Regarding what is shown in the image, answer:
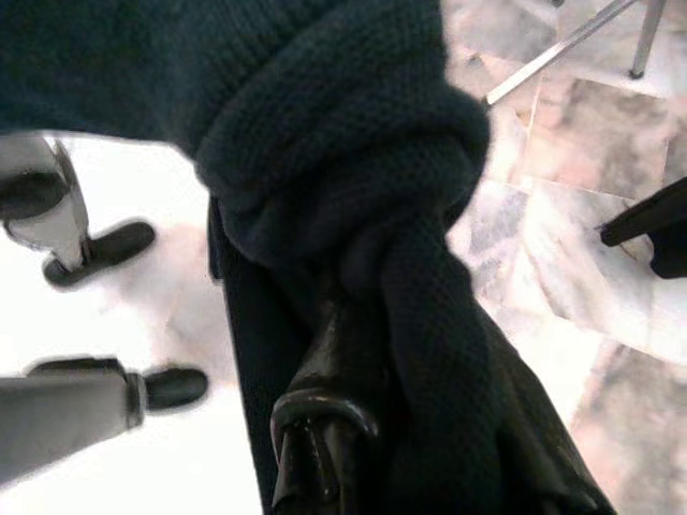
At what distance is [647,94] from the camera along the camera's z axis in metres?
1.06

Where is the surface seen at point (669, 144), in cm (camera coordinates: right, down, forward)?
(76.9, -25.8, 102.3)

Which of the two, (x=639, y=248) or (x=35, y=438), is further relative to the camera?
(x=639, y=248)

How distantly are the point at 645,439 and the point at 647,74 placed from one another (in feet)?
2.83

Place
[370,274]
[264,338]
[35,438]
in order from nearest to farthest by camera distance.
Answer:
[370,274] → [264,338] → [35,438]

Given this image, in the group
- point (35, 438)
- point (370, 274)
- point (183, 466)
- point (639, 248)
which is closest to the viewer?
point (370, 274)

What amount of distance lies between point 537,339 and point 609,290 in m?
0.20

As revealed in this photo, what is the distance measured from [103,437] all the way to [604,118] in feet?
3.77

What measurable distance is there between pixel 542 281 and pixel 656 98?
602 millimetres

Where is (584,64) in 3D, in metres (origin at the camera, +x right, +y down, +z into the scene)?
(0.588, -0.462, 1.058)

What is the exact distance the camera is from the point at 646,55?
0.98 m

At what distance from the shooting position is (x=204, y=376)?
708 millimetres

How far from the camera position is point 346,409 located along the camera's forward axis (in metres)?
0.06

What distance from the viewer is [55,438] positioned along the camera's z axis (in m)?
0.30

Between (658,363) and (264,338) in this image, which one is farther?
(658,363)

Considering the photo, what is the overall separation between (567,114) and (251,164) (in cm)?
112.6

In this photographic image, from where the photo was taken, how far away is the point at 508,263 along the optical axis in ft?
2.87

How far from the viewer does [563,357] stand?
2.734 ft

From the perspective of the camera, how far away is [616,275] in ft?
2.95

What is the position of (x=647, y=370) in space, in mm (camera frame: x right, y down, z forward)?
(595, 231, 848)

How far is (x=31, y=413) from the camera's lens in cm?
27.5

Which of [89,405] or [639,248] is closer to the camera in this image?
[89,405]
